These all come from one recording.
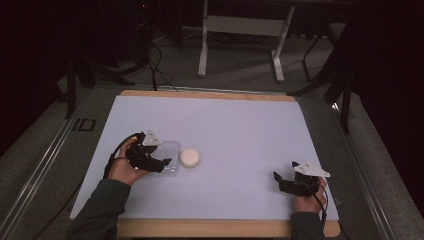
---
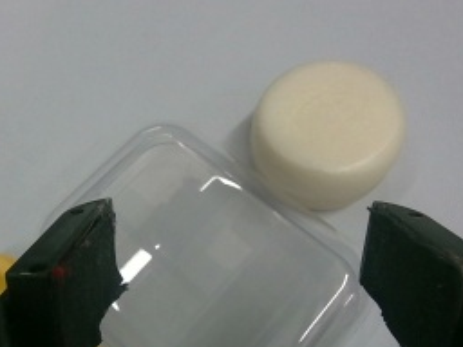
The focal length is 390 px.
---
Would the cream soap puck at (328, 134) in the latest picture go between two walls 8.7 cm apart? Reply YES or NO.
YES

